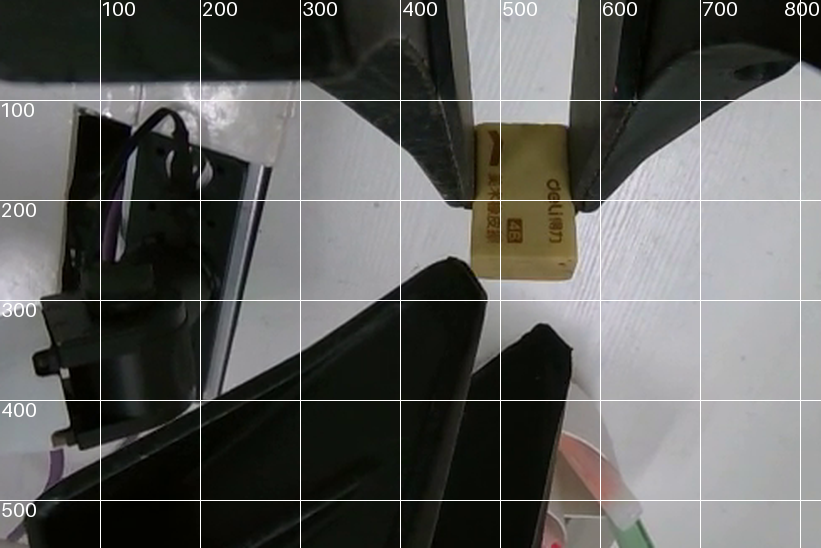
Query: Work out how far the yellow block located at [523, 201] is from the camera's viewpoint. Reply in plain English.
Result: Looks like 13.6 centimeters.
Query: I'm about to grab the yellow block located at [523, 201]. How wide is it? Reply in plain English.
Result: 2.0 centimeters wide.
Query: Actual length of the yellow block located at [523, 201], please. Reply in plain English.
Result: I'd guess 3.3 centimeters.
